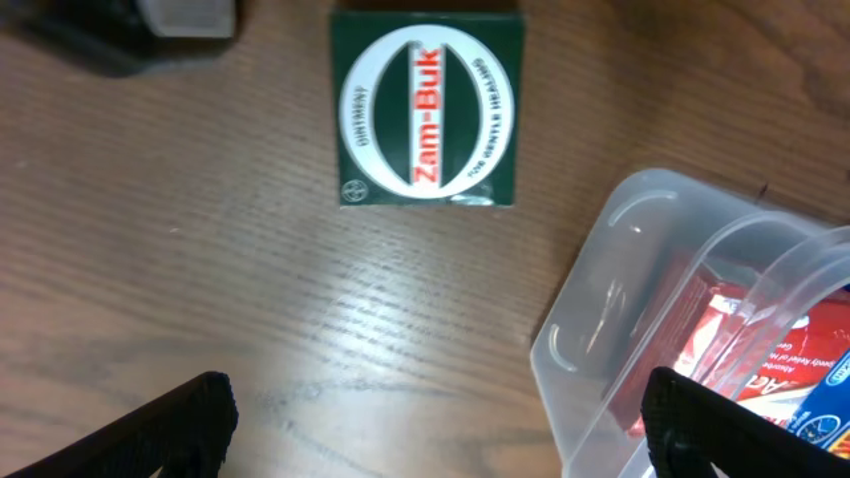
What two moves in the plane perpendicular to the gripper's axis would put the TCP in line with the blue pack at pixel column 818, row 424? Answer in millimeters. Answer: Move the gripper 188 mm right and 98 mm down.
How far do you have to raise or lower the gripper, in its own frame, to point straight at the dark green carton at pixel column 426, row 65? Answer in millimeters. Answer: Go 62 mm up.
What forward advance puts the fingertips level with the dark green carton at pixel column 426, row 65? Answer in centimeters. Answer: Roughly 7.2 cm ahead of the tips.
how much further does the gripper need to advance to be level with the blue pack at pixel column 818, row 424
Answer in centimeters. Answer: About 7.6 cm, forward only.
